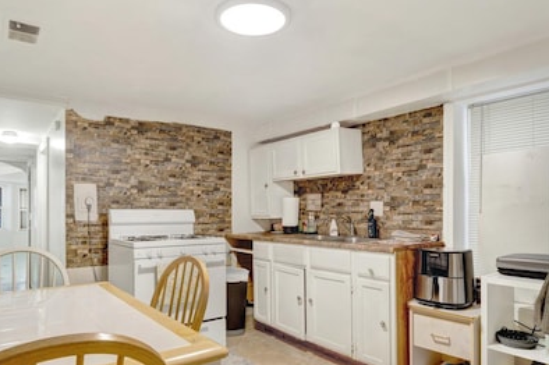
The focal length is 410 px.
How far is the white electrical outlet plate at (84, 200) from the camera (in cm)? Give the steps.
Opposite edges: (84, 182), (86, 223)
Actual span ≈ 37.1 cm
Span in the image = √((86 - 84)² + (223 - 182)²) = 41 px
Distance = focal length · actual span / span in the image = 410 · 37.1 / 41 = 371.0 cm
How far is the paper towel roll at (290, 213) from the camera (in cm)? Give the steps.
Opposite edges: (291, 196), (289, 227)
Actual span ≈ 32.5 cm
Span in the image = √((291 - 289)² + (227 - 196)²) = 31 px
Distance = focal length · actual span / span in the image = 410 · 32.5 / 31 = 429.8 cm
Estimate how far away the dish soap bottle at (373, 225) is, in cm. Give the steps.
Opposite edges: (372, 208), (372, 239)
Actual span ≈ 26.5 cm
Span in the image = 239 - 208 = 31 px
Distance = focal length · actual span / span in the image = 410 · 26.5 / 31 = 350.5 cm
